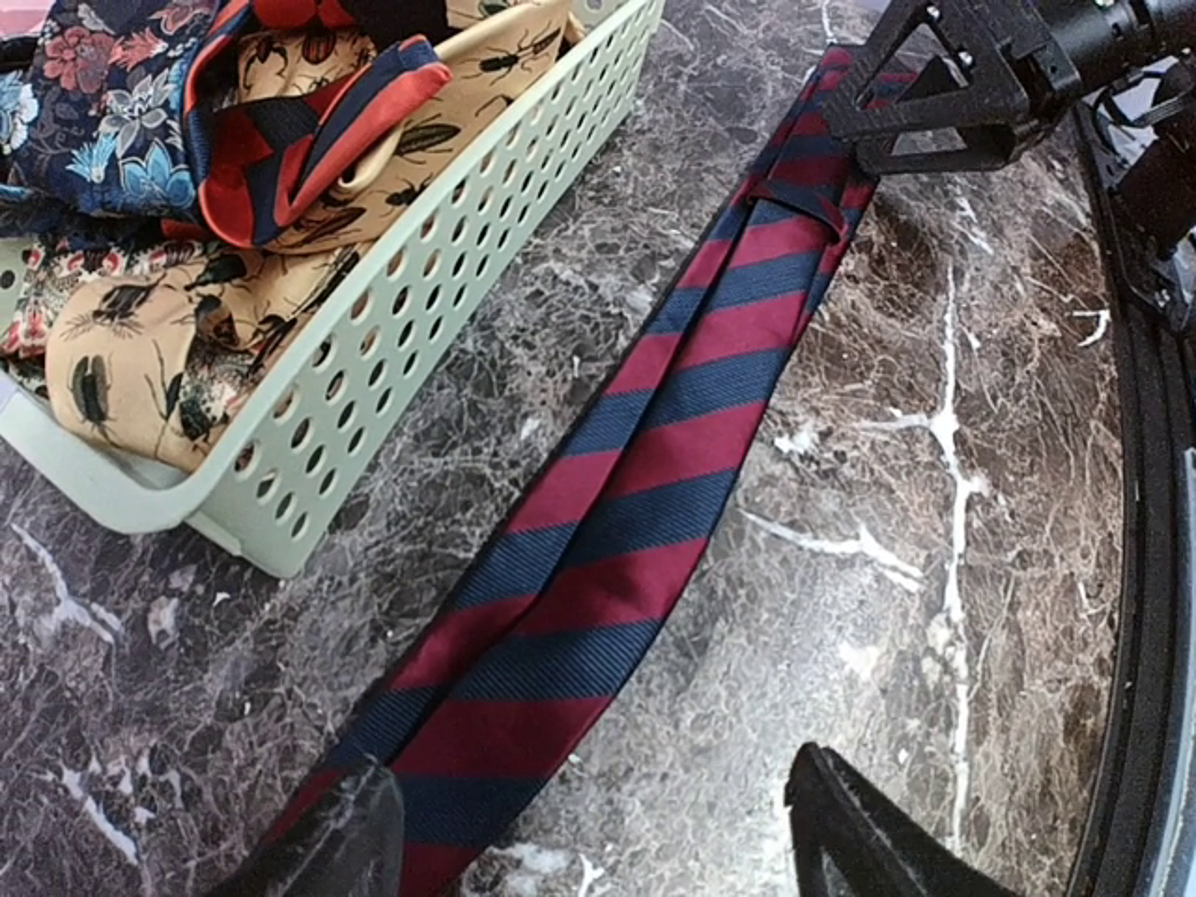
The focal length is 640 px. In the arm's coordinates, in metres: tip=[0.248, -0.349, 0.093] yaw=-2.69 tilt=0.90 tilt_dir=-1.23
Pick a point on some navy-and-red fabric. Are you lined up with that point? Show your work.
Navy-and-red fabric: pixel (563, 602)
Where the gripper would land if lowered straight down: (560, 776)
Error right in the image ≈ 0.001 m
Error up in the image ≈ 0.050 m
Image right, in the arm's axes = (cos(yaw), sin(yaw)) = (cos(-2.69), sin(-2.69)) = (-0.900, -0.436)
Image up, in the arm's axes = (-sin(yaw), cos(yaw)) = (0.436, -0.900)
Move = error right × image right + error up × image up = 0.001 × (-0.900, -0.436) + 0.050 × (0.436, -0.900) = (0.021, -0.045) m
New position = tip + move = (0.248, -0.349) + (0.021, -0.045) = (0.269, -0.394) m
Distance to move = √(0.021² + (-0.045)²) = 0.050 m
Lined up (within 0.02 m)? 0.050 ≥ 0.02, so no
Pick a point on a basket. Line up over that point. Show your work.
Basket: pixel (268, 494)
Where the gripper would land if lowered straight down: (560, 776)
Error right in the image ≈ -0.073 m
Error up in the image ≈ 0.061 m
Image right, in the arm's axes = (cos(yaw), sin(yaw)) = (cos(-2.69), sin(-2.69)) = (-0.900, -0.436)
Image up, in the arm's axes = (-sin(yaw), cos(yaw)) = (0.436, -0.900)
Move = error right × image right + error up × image up = -0.073 × (-0.900, -0.436) + 0.061 × (0.436, -0.900) = (0.092, -0.023) m
New position = tip + move = (0.248, -0.349) + (0.092, -0.023) = (0.340, -0.372) m
Distance to move = √(0.092² + (-0.023)²) = 0.095 m
Lined up to begin with (within 0.02 m)? 0.095 ≥ 0.02, so no
